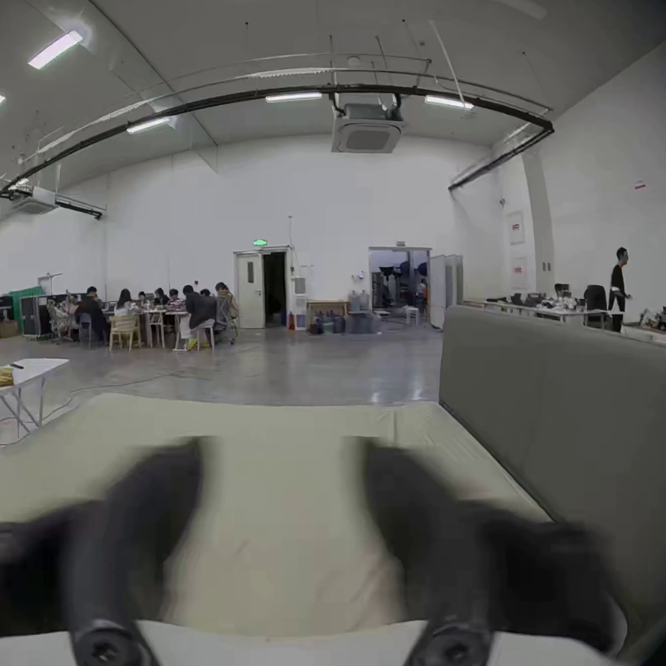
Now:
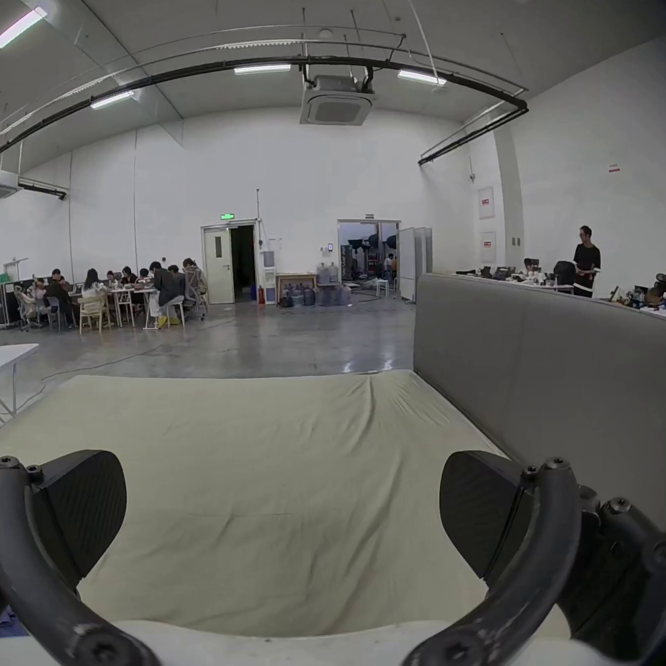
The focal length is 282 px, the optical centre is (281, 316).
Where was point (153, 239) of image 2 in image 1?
[186, 262]
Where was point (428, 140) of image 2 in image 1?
[457, 165]
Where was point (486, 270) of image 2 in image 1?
[517, 297]
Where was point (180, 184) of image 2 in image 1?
[214, 209]
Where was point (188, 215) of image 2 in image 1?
[220, 240]
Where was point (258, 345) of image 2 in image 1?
[286, 371]
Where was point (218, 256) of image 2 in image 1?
[250, 281]
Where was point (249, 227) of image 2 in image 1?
[281, 253]
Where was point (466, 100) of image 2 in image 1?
[494, 124]
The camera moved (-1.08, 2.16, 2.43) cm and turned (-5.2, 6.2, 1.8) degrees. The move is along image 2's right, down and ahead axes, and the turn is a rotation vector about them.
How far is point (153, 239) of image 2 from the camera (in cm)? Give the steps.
Same point in image 1: (186, 262)
Lens distortion: too large to triangulate
Depth by eye: about 680.4 cm
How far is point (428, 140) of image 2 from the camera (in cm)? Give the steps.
Same point in image 1: (457, 165)
Lens distortion: too large to triangulate
Depth by eye: about 611.1 cm
